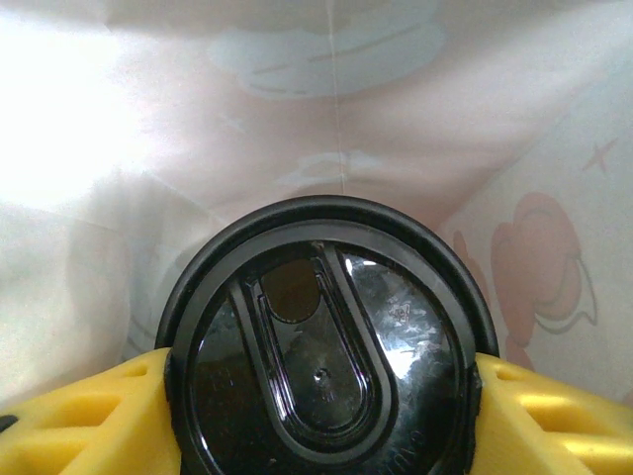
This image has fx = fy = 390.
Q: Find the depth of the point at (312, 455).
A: 81 mm
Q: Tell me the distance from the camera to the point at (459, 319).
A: 85 mm
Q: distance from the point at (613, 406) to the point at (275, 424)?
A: 63 mm
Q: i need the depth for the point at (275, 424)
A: 81 mm
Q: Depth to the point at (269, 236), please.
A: 87 mm
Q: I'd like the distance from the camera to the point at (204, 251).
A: 92 mm
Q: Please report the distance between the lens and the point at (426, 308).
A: 87 mm
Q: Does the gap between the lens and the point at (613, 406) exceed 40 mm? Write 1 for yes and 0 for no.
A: 1
